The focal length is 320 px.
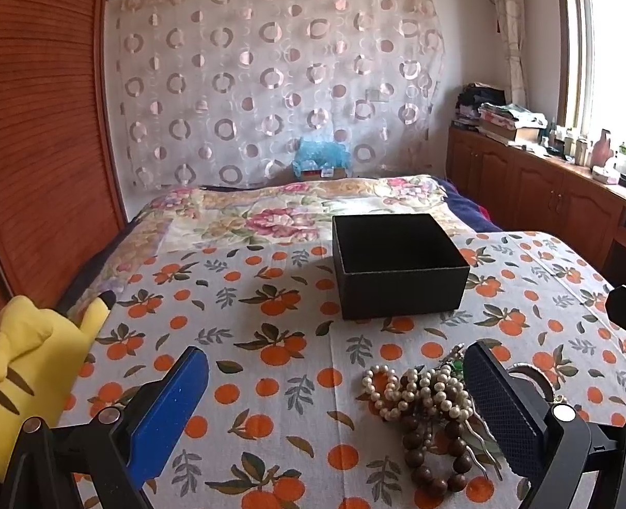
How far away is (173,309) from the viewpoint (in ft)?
1.084

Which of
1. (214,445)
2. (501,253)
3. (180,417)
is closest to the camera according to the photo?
(180,417)

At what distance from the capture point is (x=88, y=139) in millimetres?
908

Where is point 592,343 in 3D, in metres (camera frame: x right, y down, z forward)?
(0.304, 0.098, 0.237)

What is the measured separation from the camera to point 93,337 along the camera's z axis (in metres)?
0.533

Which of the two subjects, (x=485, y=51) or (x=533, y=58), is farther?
(x=485, y=51)

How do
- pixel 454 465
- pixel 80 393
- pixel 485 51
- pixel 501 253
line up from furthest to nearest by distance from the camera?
pixel 485 51 > pixel 501 253 > pixel 80 393 > pixel 454 465

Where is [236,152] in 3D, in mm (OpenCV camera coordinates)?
(-525, -685, 2034)

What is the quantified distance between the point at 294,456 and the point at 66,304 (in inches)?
33.21

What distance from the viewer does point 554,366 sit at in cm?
22.5

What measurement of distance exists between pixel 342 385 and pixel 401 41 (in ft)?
7.321

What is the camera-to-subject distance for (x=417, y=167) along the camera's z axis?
2185 mm

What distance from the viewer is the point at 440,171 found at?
223.7 cm

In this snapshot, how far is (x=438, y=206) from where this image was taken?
4.193ft

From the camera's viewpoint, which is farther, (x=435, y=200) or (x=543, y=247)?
(x=435, y=200)

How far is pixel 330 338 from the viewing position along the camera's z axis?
29.0cm

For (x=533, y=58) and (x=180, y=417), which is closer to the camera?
(x=180, y=417)

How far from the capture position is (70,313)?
2.077 feet

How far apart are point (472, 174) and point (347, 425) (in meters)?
2.111

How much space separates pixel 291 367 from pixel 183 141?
207.1 cm

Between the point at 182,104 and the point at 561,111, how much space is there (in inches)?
96.14

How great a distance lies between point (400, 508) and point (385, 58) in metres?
2.258

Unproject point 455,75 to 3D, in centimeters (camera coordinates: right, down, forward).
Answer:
(102.0, -132.4, 188.8)
